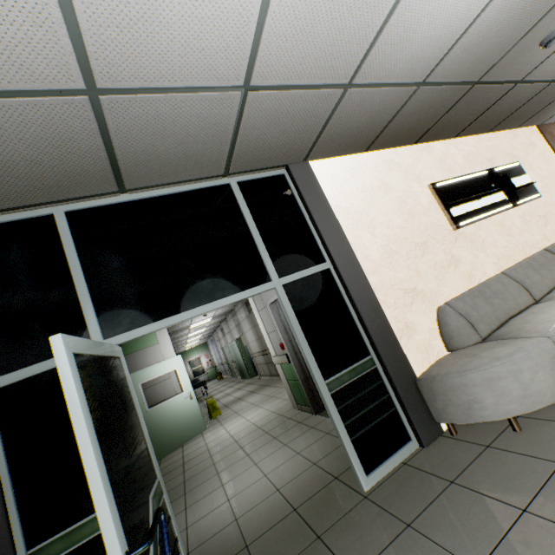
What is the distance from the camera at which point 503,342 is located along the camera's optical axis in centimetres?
264

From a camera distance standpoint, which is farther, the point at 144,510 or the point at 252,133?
the point at 252,133

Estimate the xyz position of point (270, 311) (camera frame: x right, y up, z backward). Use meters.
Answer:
(-0.14, -0.65, -5.23)

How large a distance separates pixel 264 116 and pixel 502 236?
4027mm

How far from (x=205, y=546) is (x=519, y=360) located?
3.32 m

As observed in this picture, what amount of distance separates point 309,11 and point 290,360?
460 centimetres

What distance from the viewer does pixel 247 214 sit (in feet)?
9.68

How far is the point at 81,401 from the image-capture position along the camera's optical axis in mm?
1283

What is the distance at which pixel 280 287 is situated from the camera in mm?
2803

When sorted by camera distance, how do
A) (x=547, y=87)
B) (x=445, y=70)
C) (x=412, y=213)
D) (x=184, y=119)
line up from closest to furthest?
(x=184, y=119), (x=445, y=70), (x=412, y=213), (x=547, y=87)

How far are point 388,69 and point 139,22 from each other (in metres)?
2.08

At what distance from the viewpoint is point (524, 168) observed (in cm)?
506

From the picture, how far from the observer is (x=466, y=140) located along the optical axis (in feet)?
15.5

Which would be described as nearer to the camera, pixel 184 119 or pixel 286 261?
pixel 184 119

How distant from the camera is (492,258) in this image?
13.0 ft

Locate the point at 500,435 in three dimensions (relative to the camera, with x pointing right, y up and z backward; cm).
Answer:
(193, -137, -240)

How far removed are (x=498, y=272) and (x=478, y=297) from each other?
96 centimetres

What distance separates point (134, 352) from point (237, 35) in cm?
761

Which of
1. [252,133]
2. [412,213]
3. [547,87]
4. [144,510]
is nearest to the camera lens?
[144,510]

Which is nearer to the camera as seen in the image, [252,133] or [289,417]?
[252,133]

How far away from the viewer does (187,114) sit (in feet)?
6.73

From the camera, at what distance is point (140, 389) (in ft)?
21.5

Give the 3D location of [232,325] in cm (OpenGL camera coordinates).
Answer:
(-223, -241, -1388)
